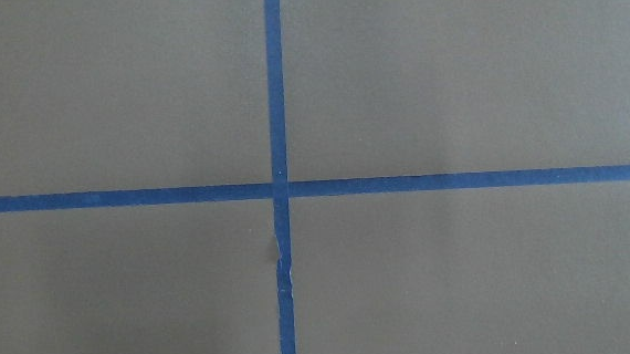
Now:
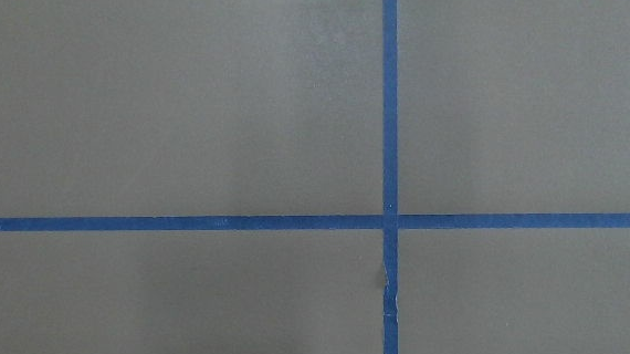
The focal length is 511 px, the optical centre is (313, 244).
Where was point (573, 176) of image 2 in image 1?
[469, 133]
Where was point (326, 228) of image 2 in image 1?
[211, 200]
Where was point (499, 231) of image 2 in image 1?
[395, 195]
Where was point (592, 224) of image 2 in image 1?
[490, 183]
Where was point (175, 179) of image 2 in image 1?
[37, 153]
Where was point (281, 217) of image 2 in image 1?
[160, 190]
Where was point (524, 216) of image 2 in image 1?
[420, 178]
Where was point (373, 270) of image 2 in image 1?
[264, 243]
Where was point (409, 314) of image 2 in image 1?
[305, 288]
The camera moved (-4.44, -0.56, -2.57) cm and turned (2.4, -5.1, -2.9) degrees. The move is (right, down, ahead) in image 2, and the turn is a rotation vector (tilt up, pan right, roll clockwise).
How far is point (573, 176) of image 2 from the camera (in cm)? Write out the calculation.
Same point in image 1: (469, 133)
Lens distortion: small
With the camera's turn undone = (469, 133) rotated by (-2.4, 5.1, 2.9) degrees = (524, 161)
Disparity in x = 524 - 573 = -49 px
Pixels from centre = 524 - 313 = 211 px
Depth = (focal length * move right - pixels from centre * move ahead) / disparity = (511 * (-4.44) - 211 * (-2.57)) / (-49) = (-2268.84 - (-542.27)) / (-49) = -1726.57 / (-49) = 35.2 cm
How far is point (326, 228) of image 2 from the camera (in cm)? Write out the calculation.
Same point in image 1: (211, 200)
Lens distortion: small
With the camera's turn undone = (211, 200) rotated by (-2.4, 5.1, 2.9) degrees = (260, 218)
Disparity in x = 260 - 326 = -66 px
Pixels from centre = 260 - 313 = -53 px
Depth = (focal length * move right - pixels from centre * move ahead) / disparity = (511 * (-4.44) - (-53) * (-2.57)) / (-66) = (-2268.84 - 136.21) / (-66) = -2405.05 / (-66) = 36.4 cm
